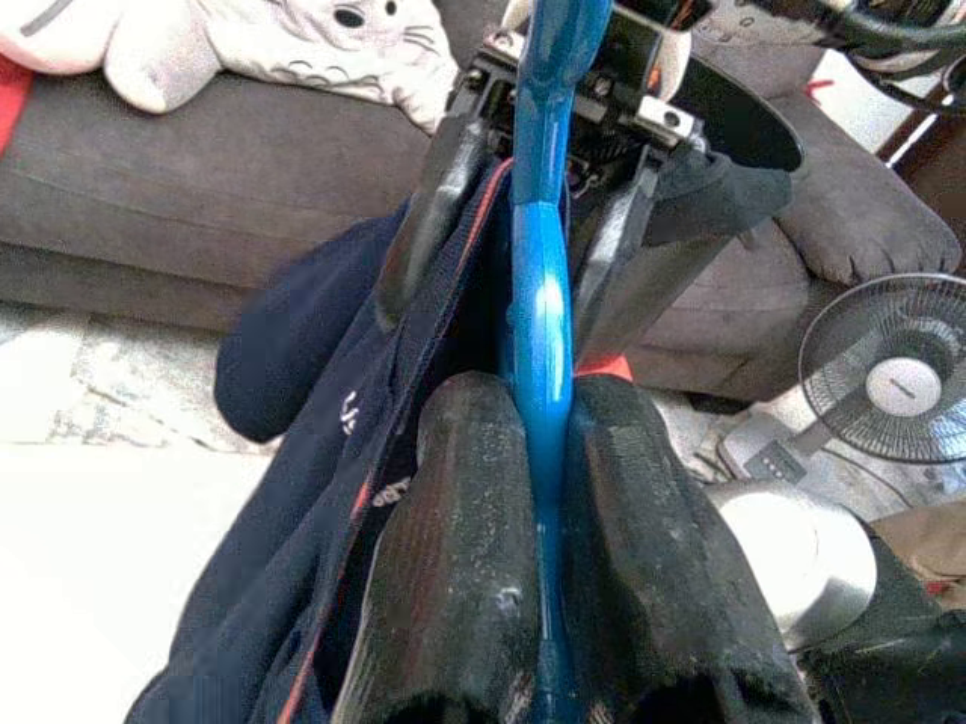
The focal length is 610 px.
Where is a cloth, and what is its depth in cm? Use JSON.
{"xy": [381, 52], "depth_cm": 84.0}
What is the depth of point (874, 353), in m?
1.013
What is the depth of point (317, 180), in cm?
78.9
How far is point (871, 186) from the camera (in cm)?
107.3
